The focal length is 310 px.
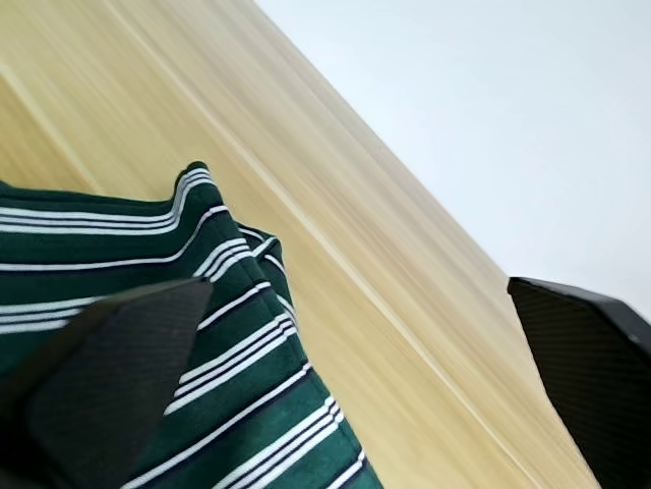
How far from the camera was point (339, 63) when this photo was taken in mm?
506

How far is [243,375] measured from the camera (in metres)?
0.177

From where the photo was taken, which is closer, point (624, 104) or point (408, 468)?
point (408, 468)

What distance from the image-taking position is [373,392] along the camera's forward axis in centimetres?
23.5

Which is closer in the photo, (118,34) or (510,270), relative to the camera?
(118,34)

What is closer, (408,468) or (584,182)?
(408,468)

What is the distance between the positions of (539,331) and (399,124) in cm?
50.6

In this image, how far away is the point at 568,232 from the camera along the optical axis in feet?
1.662

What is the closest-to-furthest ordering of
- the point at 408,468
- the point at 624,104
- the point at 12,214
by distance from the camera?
1. the point at 12,214
2. the point at 408,468
3. the point at 624,104

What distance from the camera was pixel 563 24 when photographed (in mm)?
392

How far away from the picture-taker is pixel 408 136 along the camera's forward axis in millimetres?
519

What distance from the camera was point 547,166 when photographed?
471mm

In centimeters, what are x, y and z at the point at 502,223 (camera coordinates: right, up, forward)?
(29.4, 6.5, 53.4)

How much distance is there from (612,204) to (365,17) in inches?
18.40

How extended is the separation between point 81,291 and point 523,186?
1.858 feet

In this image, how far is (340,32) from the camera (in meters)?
0.485

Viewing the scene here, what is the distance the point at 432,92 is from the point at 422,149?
0.276ft

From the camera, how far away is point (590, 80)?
407mm

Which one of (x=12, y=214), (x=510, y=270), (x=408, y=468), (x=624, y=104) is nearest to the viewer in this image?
(x=12, y=214)

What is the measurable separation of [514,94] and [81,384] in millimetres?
562

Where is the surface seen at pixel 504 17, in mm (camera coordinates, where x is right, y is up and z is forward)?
(230, 327, 411)

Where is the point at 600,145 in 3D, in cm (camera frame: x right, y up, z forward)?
(38.2, 16.5, 43.6)

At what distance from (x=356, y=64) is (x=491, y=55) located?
0.197 meters
